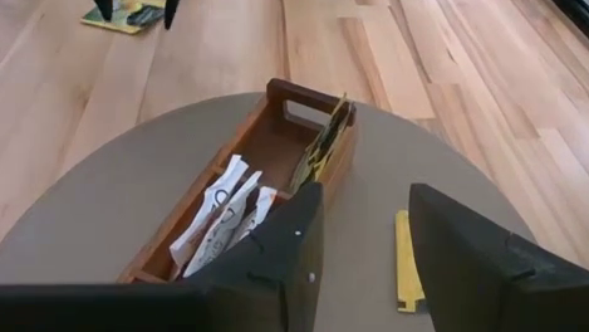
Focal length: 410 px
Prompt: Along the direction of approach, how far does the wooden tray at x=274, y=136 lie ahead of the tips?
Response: approx. 20.0 cm

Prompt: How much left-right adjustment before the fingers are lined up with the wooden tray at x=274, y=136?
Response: left: 5.7 cm

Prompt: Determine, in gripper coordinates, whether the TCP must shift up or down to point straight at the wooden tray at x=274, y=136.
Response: down

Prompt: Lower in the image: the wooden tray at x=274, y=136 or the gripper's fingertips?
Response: the gripper's fingertips

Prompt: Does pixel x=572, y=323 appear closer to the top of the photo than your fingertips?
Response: no

